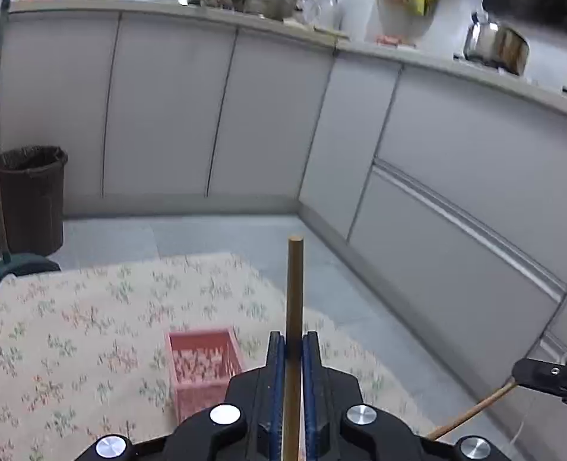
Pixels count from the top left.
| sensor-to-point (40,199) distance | 88 cm |
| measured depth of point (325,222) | 143 cm |
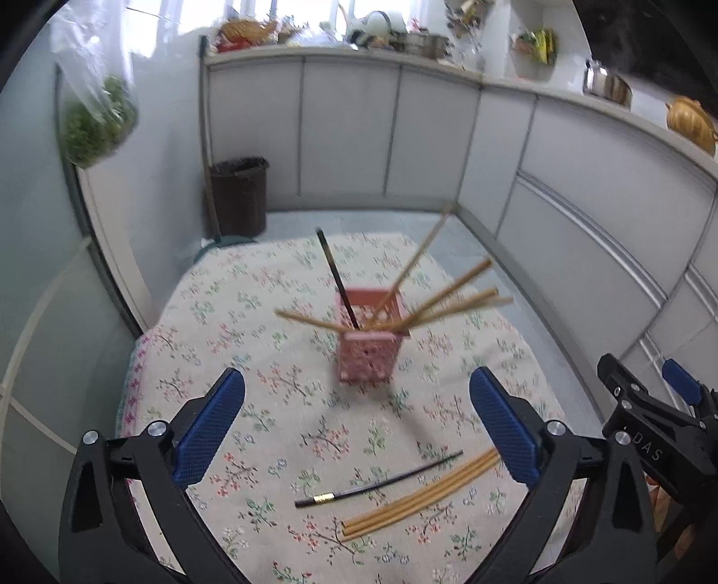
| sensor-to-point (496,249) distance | 109 cm |
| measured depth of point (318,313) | 42 cm |
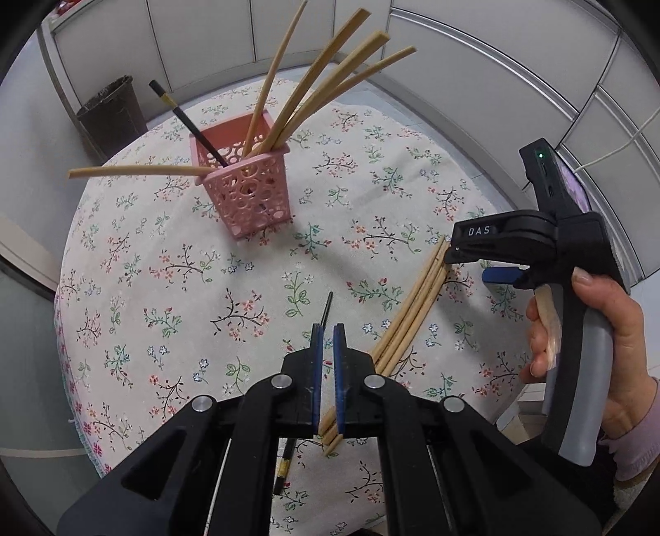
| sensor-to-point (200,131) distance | 19 cm |
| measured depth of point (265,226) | 26 cm |
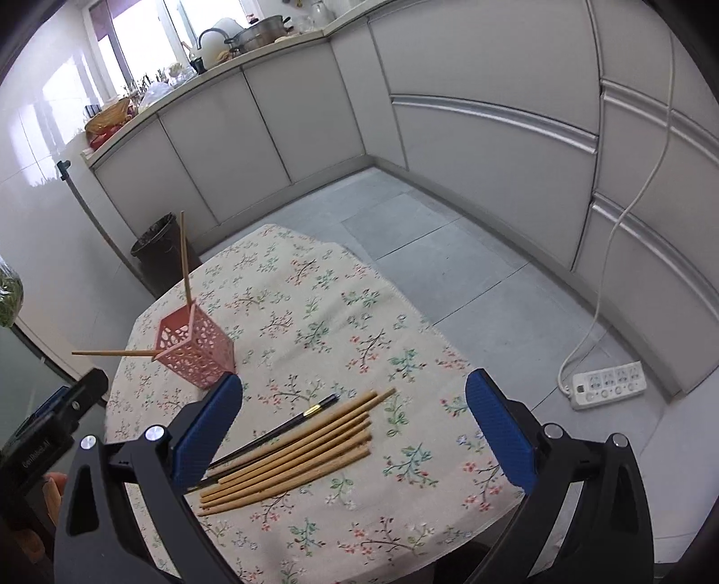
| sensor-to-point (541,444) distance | 6 cm |
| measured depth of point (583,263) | 45 cm |
